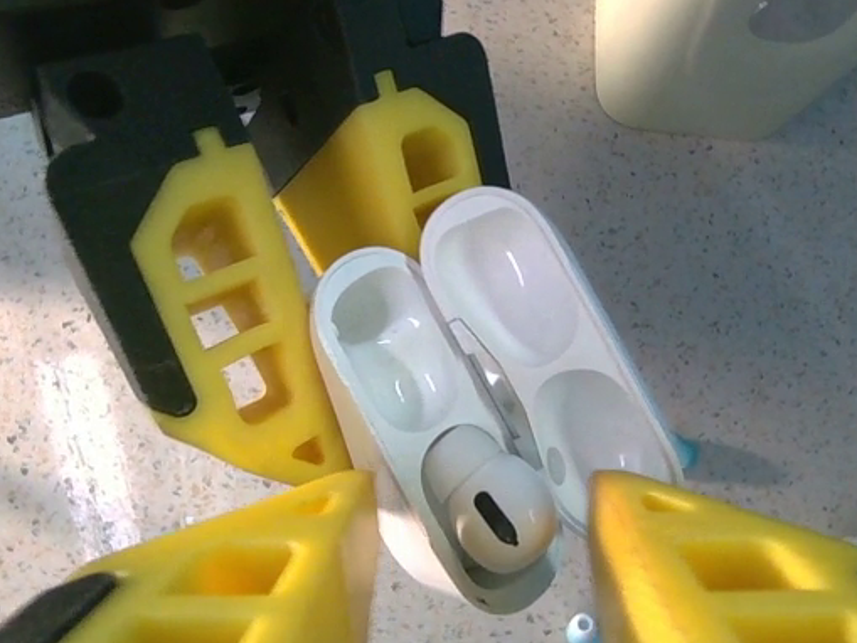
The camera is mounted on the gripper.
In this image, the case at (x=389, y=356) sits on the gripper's left.
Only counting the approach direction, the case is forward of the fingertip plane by twenty millimetres.
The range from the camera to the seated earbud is ninety-two millimetres.
